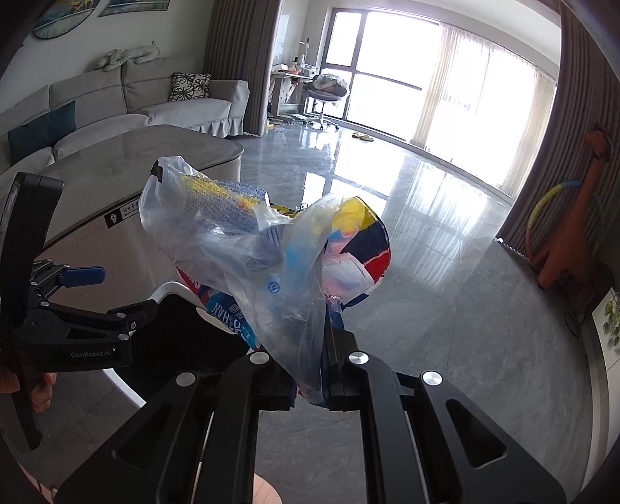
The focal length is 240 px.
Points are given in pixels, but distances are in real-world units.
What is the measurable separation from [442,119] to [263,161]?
2.74 metres

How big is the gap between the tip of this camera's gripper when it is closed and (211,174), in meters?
0.44

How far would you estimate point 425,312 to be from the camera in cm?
77.9

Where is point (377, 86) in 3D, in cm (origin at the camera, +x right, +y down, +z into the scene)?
(106.3, -262.6, 292.2)

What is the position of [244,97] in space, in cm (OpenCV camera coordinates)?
(-59.2, -143.0, 176.5)

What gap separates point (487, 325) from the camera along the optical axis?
75.9 cm

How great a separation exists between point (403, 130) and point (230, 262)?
12.701ft

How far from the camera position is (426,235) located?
121.2 centimetres

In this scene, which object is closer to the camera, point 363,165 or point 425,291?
point 425,291

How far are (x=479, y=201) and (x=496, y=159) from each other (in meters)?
1.22

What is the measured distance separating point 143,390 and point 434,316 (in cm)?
88.0

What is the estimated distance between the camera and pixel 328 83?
2.70m

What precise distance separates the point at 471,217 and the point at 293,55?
3489mm

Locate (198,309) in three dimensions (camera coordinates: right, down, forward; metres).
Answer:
(-0.183, 0.090, 0.358)

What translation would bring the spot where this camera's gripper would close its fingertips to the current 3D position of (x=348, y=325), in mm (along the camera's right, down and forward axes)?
(119, 180, 568)

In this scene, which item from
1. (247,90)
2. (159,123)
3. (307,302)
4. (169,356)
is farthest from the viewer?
(247,90)

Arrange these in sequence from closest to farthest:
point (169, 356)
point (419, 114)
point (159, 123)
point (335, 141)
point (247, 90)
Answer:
point (169, 356) < point (159, 123) < point (247, 90) < point (335, 141) < point (419, 114)

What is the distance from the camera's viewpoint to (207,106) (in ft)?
4.98

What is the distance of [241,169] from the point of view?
1.49 meters

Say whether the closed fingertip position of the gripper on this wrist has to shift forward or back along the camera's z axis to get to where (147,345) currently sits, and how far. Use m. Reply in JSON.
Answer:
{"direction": "forward", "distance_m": 0.178}

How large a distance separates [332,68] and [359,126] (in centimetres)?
118.1

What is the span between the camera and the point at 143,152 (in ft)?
1.56

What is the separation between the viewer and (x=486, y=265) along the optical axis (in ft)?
3.64

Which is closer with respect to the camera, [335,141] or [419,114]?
[335,141]

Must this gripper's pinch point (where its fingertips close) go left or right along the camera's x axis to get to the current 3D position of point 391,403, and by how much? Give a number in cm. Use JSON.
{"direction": "right", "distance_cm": 2.2}

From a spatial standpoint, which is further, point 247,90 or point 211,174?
point 247,90

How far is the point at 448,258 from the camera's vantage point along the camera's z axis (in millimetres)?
1083
